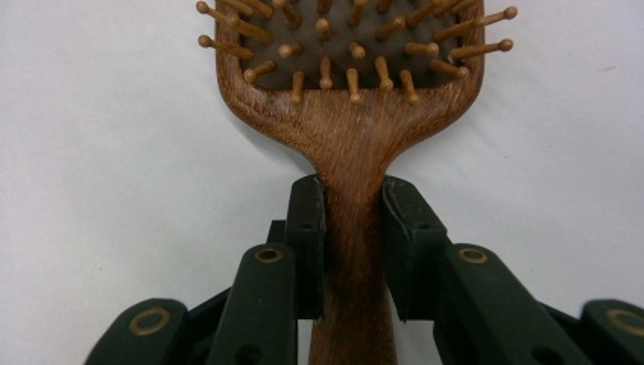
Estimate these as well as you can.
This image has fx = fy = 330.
How far does the hairbrush at (350, 92) lie from the point of view of this shot?
Answer: Roughly 0.081 metres from the viewpoint.
Does the point at (334, 282) or the point at (23, 101) sit farther from the camera?
Answer: Looks like the point at (23, 101).
Tell me how far into the scene the point at (533, 116) sits, measured from the camera.
Answer: Maybe 0.111 metres.
Estimate depth: the point at (85, 234).
Answer: The depth is 0.109 metres.
Please give distance of the hairbrush at (350, 92) from the point at (85, 234).
Answer: Roughly 0.098 metres.
In this picture, how far from the camera is the point at (195, 186)?
Answer: 0.110 metres from the camera.
How far from the camera would you say the point at (105, 283) is?
Answer: Close to 0.108 metres.
